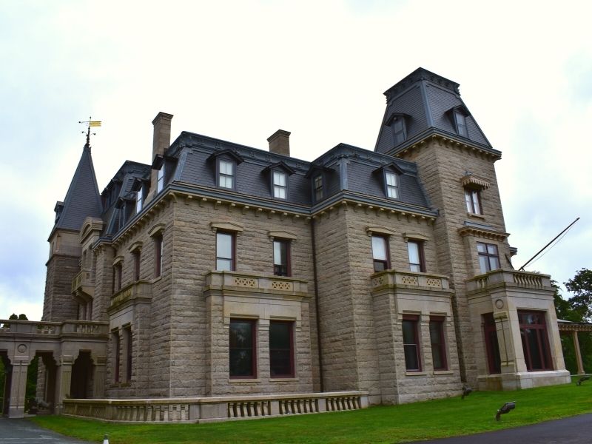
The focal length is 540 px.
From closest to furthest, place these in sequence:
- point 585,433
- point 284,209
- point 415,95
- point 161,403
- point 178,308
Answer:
point 585,433 → point 161,403 → point 178,308 → point 284,209 → point 415,95

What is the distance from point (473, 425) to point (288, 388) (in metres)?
11.6

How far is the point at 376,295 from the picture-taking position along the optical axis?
2572 cm

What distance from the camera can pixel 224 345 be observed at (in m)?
23.0

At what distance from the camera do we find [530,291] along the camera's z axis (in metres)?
26.9

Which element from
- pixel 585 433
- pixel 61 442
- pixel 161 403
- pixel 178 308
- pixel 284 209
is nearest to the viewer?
pixel 585 433

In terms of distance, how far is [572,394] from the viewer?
19.8 meters

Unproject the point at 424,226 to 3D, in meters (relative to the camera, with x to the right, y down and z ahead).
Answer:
(7.00, 0.26, 29.55)

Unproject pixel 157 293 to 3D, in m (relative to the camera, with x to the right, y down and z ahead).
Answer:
(-6.37, 3.28, 24.86)

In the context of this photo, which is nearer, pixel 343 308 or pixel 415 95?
pixel 343 308

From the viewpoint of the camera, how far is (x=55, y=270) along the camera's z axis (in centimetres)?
3591

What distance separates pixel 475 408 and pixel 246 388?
9382 mm

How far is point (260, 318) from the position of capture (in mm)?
24203

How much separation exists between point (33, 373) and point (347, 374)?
130 ft

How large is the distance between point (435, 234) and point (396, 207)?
10.3 feet

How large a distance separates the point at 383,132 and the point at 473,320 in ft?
45.1

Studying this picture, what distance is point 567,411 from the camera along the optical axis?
15.6 metres

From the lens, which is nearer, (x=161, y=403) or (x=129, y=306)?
(x=161, y=403)

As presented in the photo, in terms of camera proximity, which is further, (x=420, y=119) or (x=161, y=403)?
(x=420, y=119)

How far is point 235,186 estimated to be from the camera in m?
26.6

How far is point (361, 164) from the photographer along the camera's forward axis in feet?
96.3

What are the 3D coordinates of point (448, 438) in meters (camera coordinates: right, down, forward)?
(3.48, 4.93, 12.33)

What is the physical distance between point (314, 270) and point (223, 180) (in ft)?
21.7
